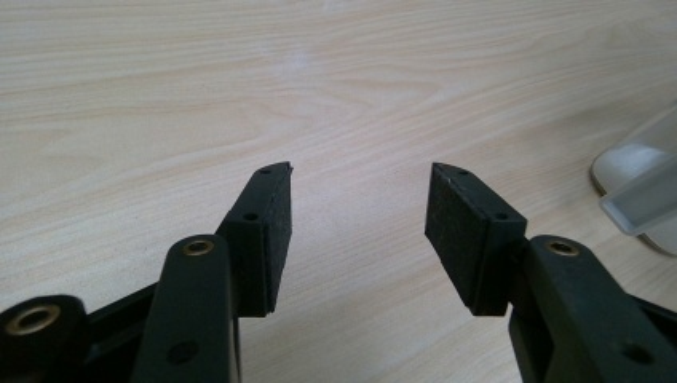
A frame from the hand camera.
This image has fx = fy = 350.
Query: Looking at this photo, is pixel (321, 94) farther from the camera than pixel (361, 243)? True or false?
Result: True.
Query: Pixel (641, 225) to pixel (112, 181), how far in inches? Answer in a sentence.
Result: A string stretched from pixel (641, 225) to pixel (112, 181) would measure 9.6 inches.
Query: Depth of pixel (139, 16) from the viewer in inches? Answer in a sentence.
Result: Seen from the camera, pixel (139, 16) lies at a depth of 8.3 inches.
